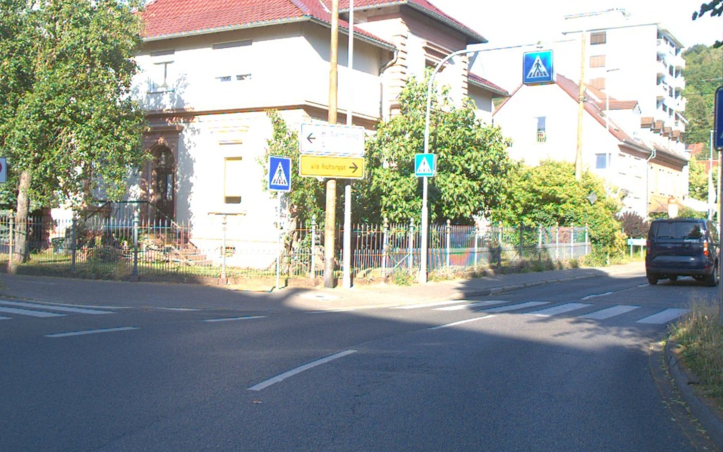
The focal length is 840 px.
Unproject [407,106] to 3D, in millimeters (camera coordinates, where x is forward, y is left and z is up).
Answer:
(28282, -1538, 3830)

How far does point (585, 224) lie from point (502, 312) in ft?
73.5

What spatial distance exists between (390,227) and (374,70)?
6521mm

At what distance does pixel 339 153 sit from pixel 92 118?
7036 mm

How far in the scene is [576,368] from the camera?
9.73m

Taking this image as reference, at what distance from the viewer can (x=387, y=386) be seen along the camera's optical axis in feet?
27.0

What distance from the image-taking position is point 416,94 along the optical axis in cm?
2732

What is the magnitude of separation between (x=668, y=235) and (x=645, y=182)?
1627 inches

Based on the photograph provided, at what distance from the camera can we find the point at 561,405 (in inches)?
302

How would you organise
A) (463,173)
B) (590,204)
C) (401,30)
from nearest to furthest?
1. (463,173)
2. (401,30)
3. (590,204)

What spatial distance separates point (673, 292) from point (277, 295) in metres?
10.7

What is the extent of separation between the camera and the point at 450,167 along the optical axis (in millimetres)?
26486

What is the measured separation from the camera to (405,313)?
16579 mm

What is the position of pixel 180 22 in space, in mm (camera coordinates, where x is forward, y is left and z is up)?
(29453, 6412, 6846)

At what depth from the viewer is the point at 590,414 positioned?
724cm

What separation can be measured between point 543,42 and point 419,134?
18.2 feet

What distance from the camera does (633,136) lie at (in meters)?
62.6

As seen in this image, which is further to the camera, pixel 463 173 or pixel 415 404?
pixel 463 173

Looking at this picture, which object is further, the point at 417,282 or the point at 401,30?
the point at 401,30

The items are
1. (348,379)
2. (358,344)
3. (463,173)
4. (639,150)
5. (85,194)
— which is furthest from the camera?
(639,150)

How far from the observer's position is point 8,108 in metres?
23.0

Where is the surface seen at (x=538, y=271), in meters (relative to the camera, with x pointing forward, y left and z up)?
(30.73, -6.42, -1.57)

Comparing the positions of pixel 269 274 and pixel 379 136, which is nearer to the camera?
pixel 269 274
